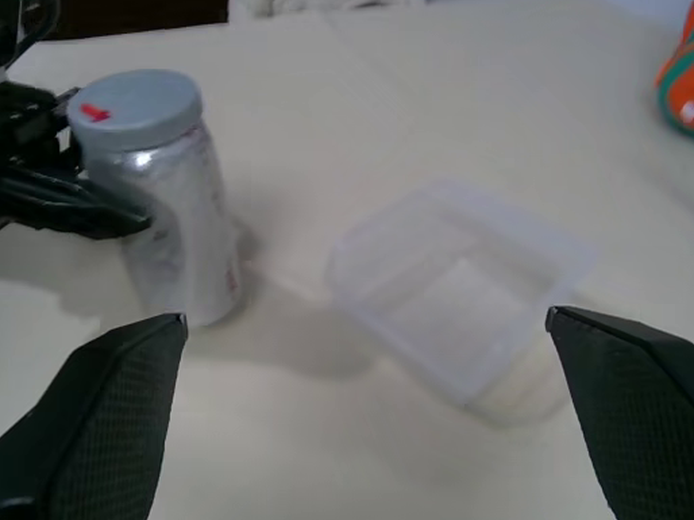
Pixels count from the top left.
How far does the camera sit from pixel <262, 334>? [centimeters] About 28.8 centimeters.
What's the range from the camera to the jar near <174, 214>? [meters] About 0.232 meters.
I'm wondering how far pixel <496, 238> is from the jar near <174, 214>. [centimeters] About 21.2 centimeters.
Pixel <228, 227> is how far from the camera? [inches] About 10.5 inches.
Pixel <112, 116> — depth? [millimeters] About 209 millimeters.
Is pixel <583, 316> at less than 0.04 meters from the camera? No.
